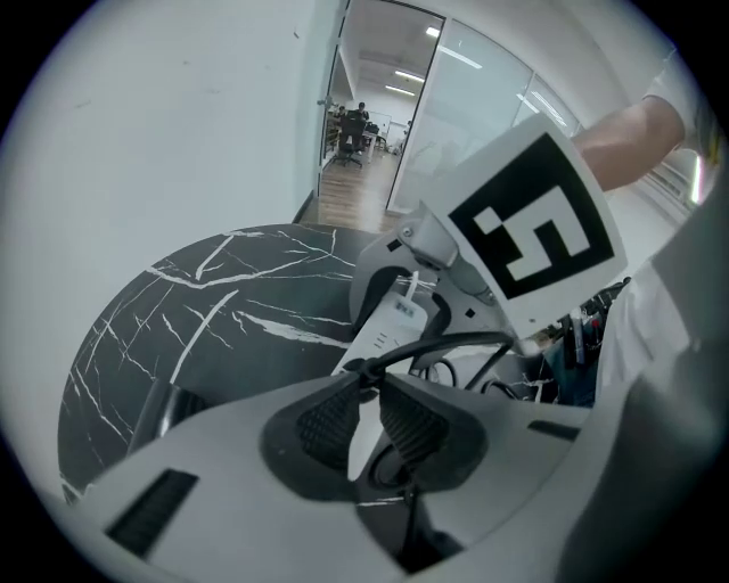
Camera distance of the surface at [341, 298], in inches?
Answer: Approximately 9.0 in.
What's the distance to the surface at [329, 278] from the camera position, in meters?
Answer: I'd say 0.248 m.
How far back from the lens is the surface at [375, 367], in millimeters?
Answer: That's 112 mm.
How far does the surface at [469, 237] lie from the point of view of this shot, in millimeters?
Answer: I'd say 69 mm.
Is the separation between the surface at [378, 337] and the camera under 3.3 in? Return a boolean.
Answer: false
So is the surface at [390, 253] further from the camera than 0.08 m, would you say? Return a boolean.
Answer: true
